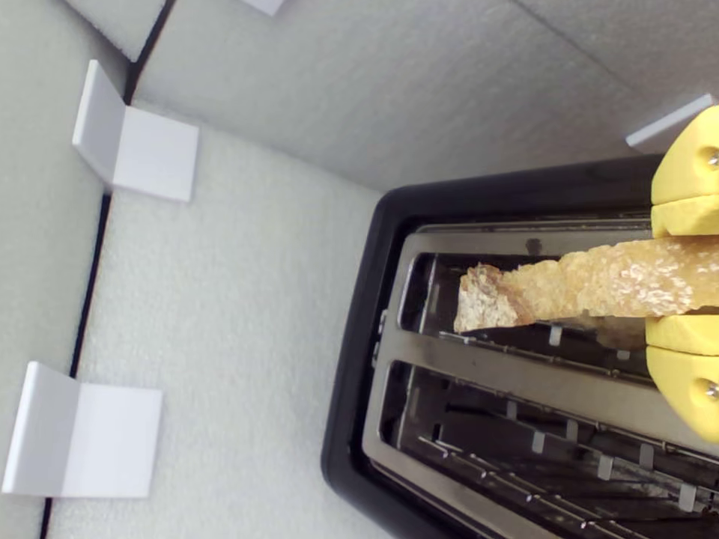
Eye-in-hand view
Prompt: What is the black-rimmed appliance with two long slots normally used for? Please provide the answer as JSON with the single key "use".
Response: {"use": "toasting bread"}

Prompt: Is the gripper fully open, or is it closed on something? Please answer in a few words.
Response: Closed on something.

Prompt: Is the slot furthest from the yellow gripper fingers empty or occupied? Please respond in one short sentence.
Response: That slot is empty.

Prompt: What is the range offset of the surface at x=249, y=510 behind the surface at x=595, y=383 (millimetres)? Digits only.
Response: 130

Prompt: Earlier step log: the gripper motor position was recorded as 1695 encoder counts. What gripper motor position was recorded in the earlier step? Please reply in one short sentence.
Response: The recorded gripper motor position was 1695 encoder counts.

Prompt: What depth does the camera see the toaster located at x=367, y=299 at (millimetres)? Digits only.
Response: 469

